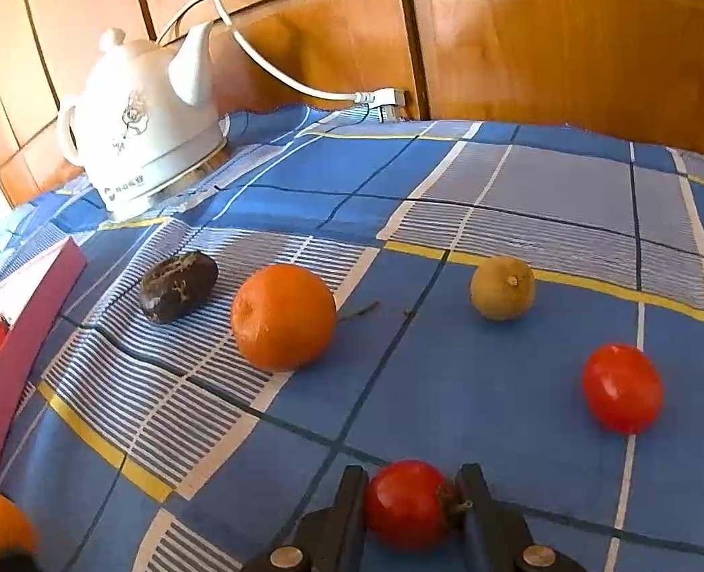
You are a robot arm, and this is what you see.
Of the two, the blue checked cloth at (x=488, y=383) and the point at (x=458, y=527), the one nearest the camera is the point at (x=458, y=527).
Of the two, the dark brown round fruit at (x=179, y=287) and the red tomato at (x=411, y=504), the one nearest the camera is the red tomato.
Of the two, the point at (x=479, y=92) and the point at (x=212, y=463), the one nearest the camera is the point at (x=212, y=463).
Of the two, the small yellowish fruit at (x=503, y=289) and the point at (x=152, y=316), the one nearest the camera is the small yellowish fruit at (x=503, y=289).
